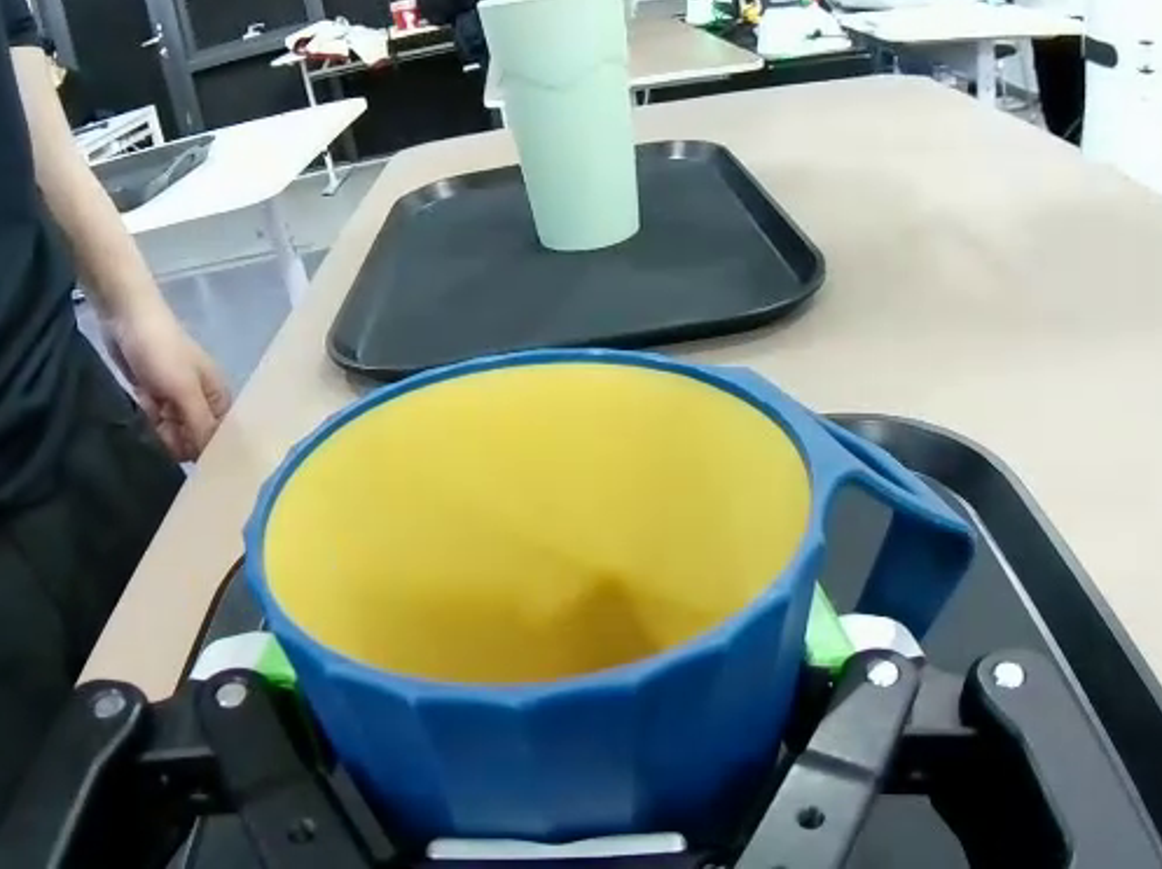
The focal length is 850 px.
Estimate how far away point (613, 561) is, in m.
0.138
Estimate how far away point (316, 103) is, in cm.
423.9
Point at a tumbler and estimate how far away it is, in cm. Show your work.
Location: (564, 113)
Endpoints: (505, 125), (632, 108)
Size in the image = √((632 - 505)² + (125 - 108)²) = 128 px
Physical size ≈ 7.7 cm
Depth = focal length × physical size / size in the image = 850 × 7.7 / 128 = 51.1 cm
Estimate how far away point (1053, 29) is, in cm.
175.1
